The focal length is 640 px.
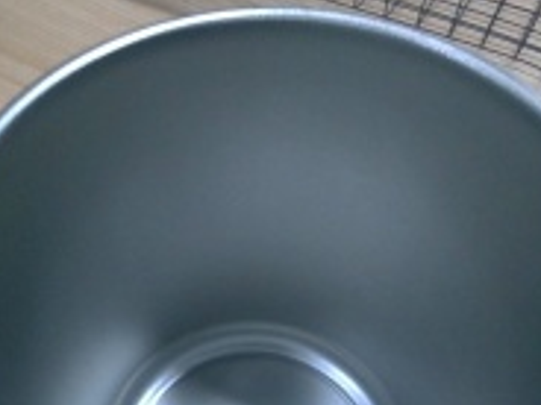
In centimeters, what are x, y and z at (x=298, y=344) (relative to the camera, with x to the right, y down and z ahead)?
(0.5, 2.9, 12.7)

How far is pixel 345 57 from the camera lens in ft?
0.318

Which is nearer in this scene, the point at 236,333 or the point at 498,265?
the point at 498,265

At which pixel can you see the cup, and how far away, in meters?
(283, 341), 0.127 meters

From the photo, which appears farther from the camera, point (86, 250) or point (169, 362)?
point (169, 362)

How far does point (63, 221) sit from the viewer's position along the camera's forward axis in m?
0.091

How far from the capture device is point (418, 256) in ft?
0.341

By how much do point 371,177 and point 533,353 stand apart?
35 mm

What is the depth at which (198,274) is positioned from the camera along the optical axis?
115 millimetres

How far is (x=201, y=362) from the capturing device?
4.91 inches

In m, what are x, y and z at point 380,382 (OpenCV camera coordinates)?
(0.020, 0.033, 0.117)

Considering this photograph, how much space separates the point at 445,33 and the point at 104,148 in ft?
0.698

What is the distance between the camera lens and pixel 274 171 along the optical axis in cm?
10.7

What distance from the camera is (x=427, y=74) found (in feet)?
0.309

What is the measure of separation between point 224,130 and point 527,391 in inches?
2.26

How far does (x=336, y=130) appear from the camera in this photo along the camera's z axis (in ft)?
0.336

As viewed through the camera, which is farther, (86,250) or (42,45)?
(42,45)

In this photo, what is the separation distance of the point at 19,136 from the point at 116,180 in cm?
1.8
